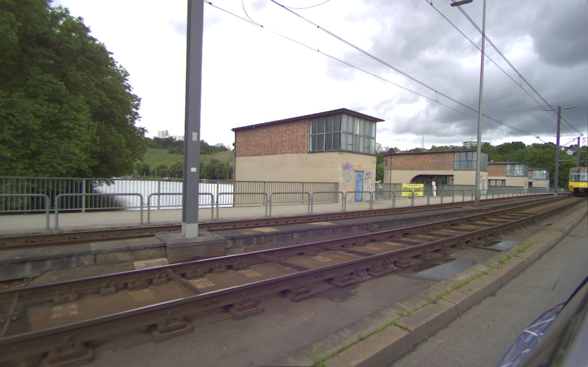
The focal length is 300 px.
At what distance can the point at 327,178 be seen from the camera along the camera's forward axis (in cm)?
1923

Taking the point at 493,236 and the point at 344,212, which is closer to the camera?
the point at 493,236

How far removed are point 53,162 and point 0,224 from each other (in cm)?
1860

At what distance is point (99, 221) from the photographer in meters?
9.16

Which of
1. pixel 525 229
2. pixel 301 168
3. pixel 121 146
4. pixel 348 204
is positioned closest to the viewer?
pixel 525 229

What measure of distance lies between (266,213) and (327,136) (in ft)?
31.0

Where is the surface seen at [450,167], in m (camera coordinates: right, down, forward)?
(20.84, -1.62, 39.45)

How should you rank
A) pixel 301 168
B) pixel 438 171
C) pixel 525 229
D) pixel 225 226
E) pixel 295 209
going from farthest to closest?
1. pixel 438 171
2. pixel 301 168
3. pixel 295 209
4. pixel 525 229
5. pixel 225 226

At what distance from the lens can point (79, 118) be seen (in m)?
25.0

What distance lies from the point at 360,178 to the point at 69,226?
15.8 meters

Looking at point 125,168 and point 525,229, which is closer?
point 525,229

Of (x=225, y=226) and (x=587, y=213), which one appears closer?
(x=225, y=226)

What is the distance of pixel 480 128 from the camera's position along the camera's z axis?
47.5ft

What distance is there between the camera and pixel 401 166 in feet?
149

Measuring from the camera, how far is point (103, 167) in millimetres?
50354

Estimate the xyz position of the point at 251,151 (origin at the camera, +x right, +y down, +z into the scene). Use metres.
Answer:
(-3.21, -2.25, 25.29)

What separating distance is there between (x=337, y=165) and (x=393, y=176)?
96.6 ft

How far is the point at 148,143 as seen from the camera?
56.0 meters

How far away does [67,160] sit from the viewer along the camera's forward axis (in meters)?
24.2

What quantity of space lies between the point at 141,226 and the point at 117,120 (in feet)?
140

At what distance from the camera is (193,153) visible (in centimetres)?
560

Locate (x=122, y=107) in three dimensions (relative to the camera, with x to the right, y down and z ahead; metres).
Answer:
(-24.56, -10.23, 44.50)

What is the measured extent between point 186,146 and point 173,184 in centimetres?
736
